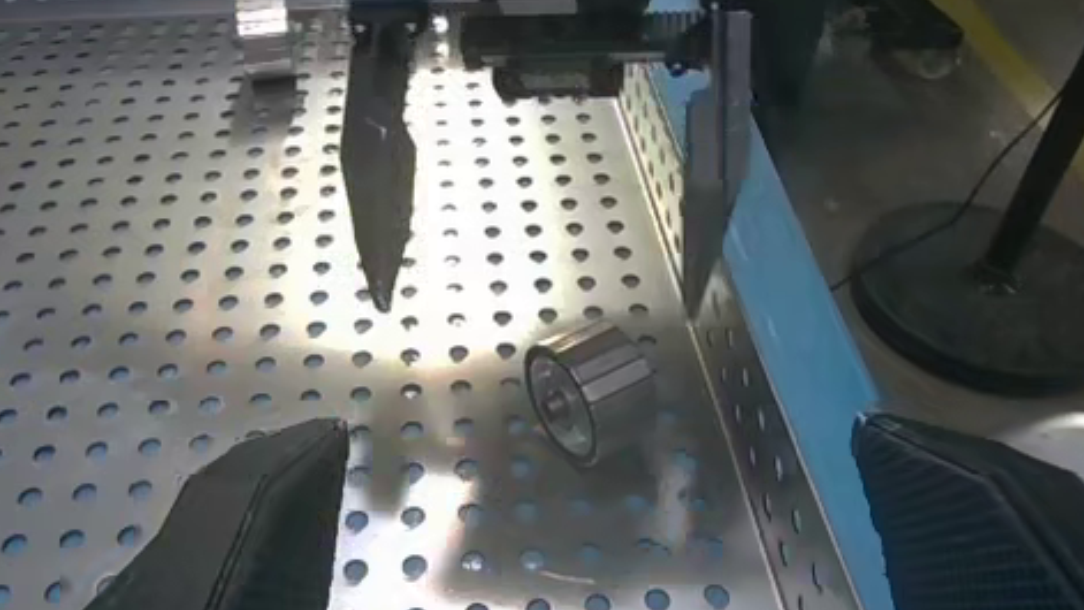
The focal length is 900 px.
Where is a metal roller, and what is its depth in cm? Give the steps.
Pixel: (590, 380)
Opposite edges: (562, 334), (624, 445)
Size in pixels = √((624 - 562)² + (445 - 334)²) = 127 px
Physical size ≈ 3.4 cm
Distance = focal length × physical size / size in pixels = 900 × 3.4 / 127 = 24.1 cm
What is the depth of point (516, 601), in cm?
21.9
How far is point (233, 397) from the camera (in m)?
0.260
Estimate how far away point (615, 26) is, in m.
0.225
